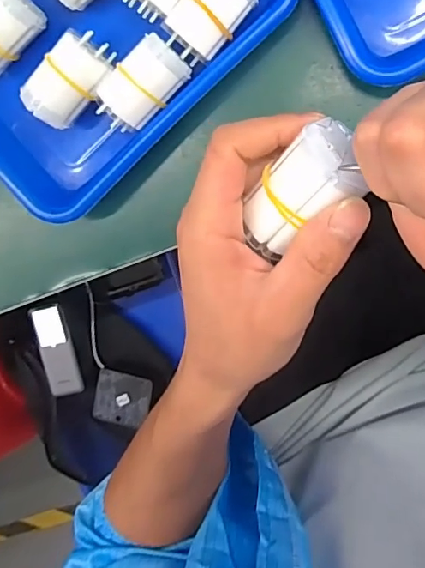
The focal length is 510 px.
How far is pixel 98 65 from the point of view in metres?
0.330

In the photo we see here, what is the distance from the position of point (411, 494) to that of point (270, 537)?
0.312 feet

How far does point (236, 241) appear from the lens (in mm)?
222

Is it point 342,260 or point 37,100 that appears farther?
point 37,100

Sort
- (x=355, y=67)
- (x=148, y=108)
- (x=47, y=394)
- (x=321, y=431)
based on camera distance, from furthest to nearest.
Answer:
(x=47, y=394)
(x=321, y=431)
(x=148, y=108)
(x=355, y=67)

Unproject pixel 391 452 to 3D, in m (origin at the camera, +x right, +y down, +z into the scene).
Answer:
(0.124, 0.113, 0.360)

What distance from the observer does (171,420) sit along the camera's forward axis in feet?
0.988

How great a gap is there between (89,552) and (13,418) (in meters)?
0.569

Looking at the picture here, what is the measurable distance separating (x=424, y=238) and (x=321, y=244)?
1.59 inches

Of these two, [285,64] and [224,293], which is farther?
[285,64]

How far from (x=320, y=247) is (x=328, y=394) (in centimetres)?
29.9

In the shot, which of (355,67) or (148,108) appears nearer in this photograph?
(355,67)

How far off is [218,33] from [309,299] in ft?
0.646

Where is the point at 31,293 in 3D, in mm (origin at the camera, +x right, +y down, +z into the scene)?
(-137, 4, 419)

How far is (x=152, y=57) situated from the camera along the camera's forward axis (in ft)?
1.020

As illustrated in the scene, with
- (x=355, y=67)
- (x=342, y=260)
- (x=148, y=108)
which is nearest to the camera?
(x=342, y=260)

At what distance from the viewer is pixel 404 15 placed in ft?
1.003

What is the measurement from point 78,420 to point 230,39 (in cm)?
60.4

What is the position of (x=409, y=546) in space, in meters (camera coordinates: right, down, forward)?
(0.109, 0.141, 0.295)

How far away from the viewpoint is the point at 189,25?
311mm

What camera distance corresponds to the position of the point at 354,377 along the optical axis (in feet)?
1.517

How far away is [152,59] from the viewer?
0.311 meters

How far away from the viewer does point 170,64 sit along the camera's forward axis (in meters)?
0.314
